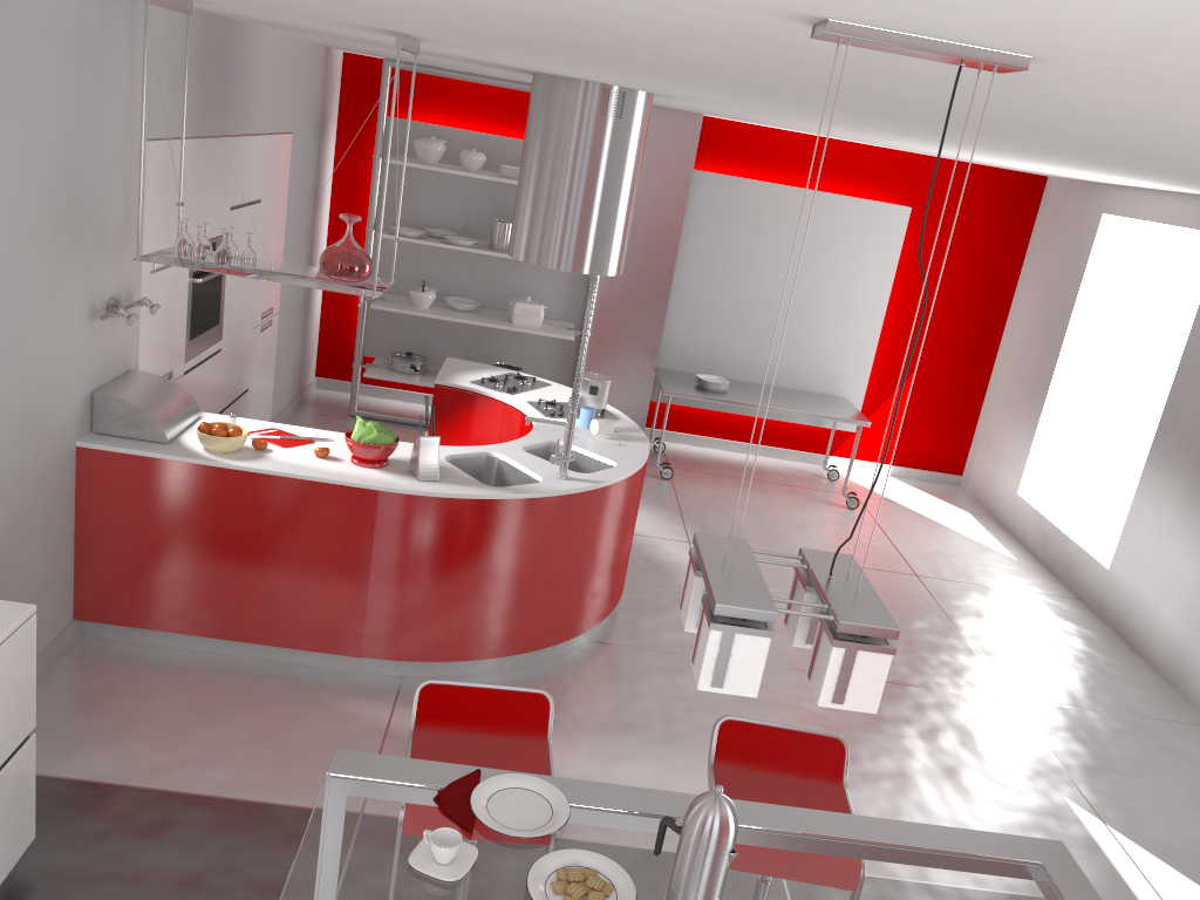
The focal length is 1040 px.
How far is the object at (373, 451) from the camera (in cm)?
444.0
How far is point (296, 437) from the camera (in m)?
4.564
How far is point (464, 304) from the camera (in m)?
7.748
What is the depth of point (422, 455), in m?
4.341
